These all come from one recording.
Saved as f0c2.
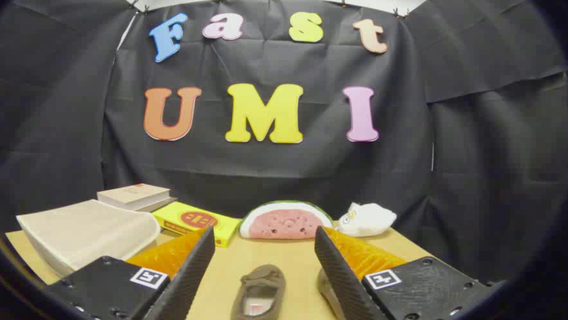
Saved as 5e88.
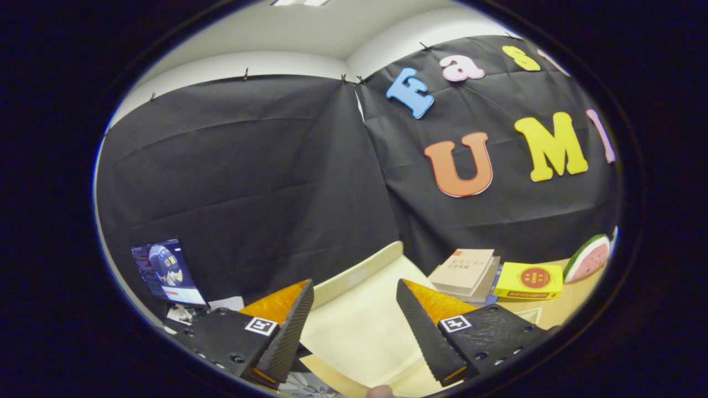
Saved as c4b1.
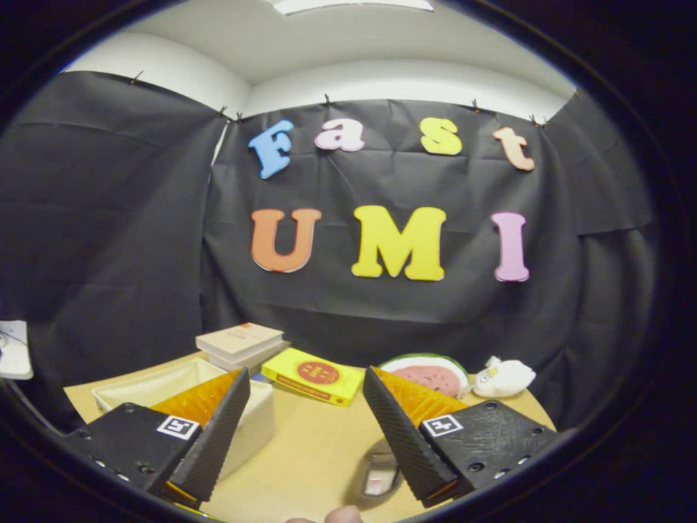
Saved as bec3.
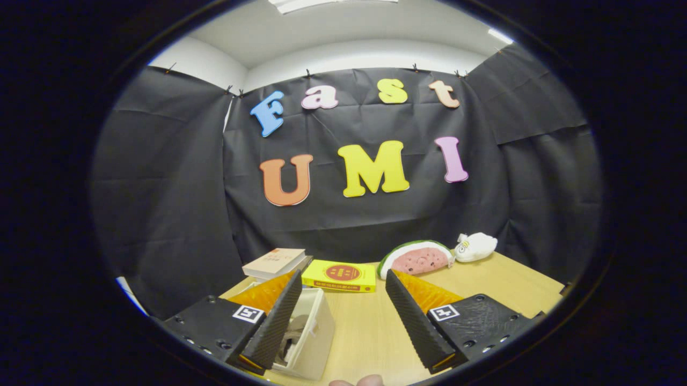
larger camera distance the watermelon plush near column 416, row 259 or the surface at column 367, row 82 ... The surface at column 367, row 82
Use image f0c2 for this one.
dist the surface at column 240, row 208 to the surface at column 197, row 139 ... 42.6 centimeters
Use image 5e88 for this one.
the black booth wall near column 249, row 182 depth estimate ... 66.9 centimeters
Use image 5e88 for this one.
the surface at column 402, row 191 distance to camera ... 97.4 centimeters
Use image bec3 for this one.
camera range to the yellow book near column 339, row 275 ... 55.5 centimeters
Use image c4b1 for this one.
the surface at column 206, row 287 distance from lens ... 102.1 centimeters
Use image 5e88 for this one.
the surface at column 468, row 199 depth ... 73.3 centimeters
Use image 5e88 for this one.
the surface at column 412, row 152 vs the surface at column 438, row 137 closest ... The surface at column 438, row 137
